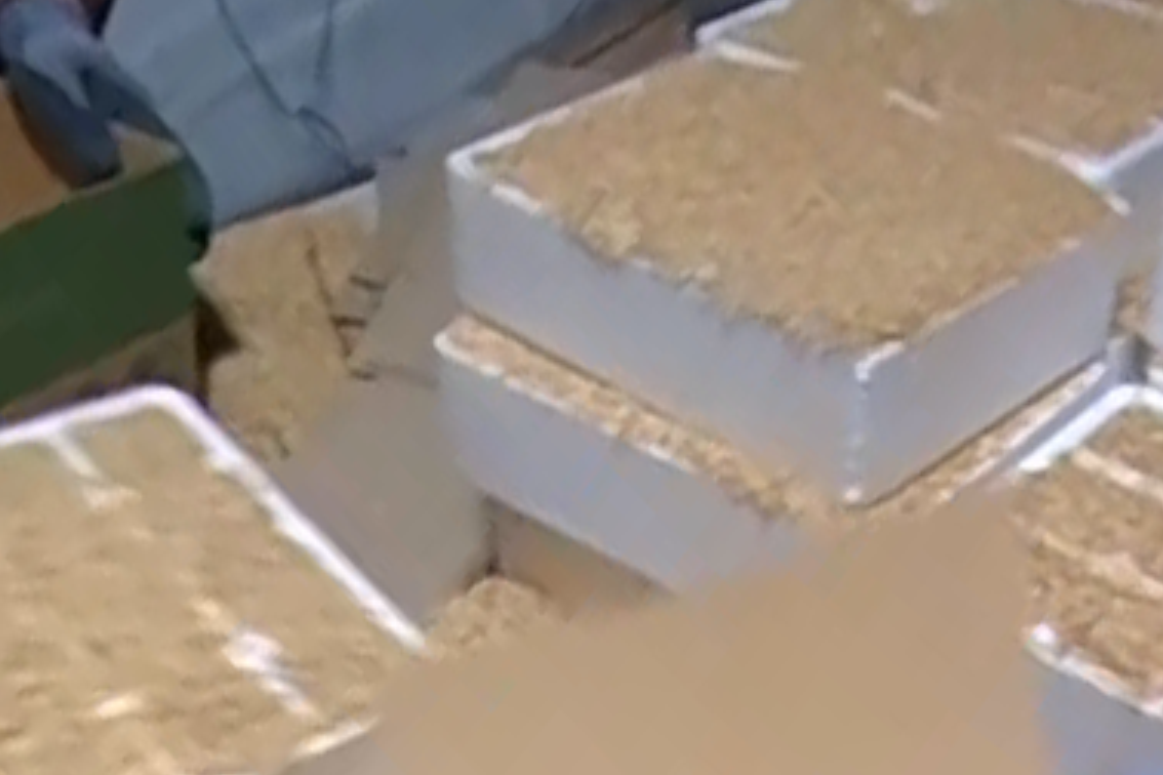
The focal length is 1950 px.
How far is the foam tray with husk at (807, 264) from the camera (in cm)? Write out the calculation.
Edges: (500, 134), (1038, 394)
Physical size ≈ 26.0 cm
Apparent size = √((1038 − 500)² + (394 − 134)²) = 598 px
Distance from the camera = focal length × physical size ÷ apparent size = 1950 × 26.0 ÷ 598 = 84.8 cm
